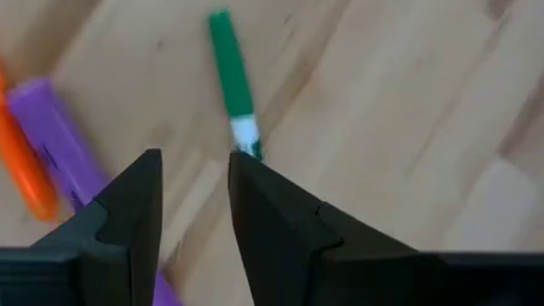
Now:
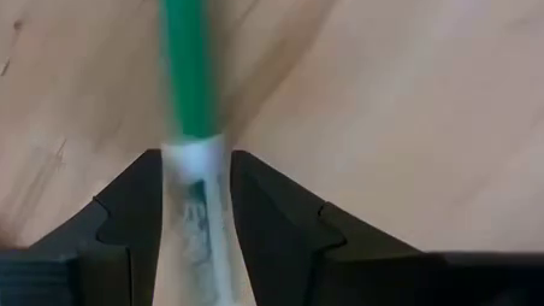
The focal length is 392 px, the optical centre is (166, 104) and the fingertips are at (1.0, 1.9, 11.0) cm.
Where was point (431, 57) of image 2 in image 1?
[382, 82]
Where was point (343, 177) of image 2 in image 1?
[337, 161]
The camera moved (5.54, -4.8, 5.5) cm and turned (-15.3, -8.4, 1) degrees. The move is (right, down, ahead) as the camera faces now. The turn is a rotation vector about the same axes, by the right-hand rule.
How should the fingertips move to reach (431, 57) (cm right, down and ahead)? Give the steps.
In image 1: (382, 82)
Lens distortion: small
Corrected for the turn = (382, 82) rotated by (15.3, 8.4, -1) degrees = (479, -41)
Parallax in y = -41 - 57 = -98 px
Pixels from centre = -41 - 104 = -145 px
Depth = (focal length * move down - pixels from centre * move ahead) / parallax = (392 * (-4.8) - (-145) * 5.5) / (-98) = (-1881.6 - (-797.5)) / (-98) = -1084.1 / (-98) = 11.1 cm
Right of the camera = (x - centre x) * depth / focal length = (431 - 166) * 11.1 / 392 = 7.5 cm
Down from the camera = (y - centre y) * depth / focal length = (57 - 104) * 11.1 / 392 = -1.3 cm
Offset = (right, down, depth) - fingertips = (7.5, -1.3, 11.1) - (1.0, 1.9, 11.0) = (6.5, -3.2, 0.1) cm
Between the fingers? no
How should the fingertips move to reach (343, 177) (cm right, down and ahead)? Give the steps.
In image 1: (337, 161)
Lens distortion: small
Corrected for the turn = (337, 161) rotated by (15.3, 8.4, -1) degrees = (411, 52)
Parallax in y = 52 - 177 = -125 px
Pixels from centre = 52 - 104 = -52 px
Depth = (focal length * move down - pixels from centre * move ahead) / parallax = (392 * (-4.8) - (-52) * 5.5) / (-125) = (-1881.6 - (-286)) / (-125) = -1595.6 / (-125) = 12.8 cm
Right of the camera = (x - centre x) * depth / focal length = (343 - 166) * 12.8 / 392 = 5.8 cm
Down from the camera = (y - centre y) * depth / focal length = (177 - 104) * 12.8 / 392 = 2.4 cm
Offset = (right, down, depth) - fingertips = (5.8, 2.4, 12.8) - (1.0, 1.9, 11.0) = (4.8, 0.5, 1.8) cm
Between the fingers? maybe
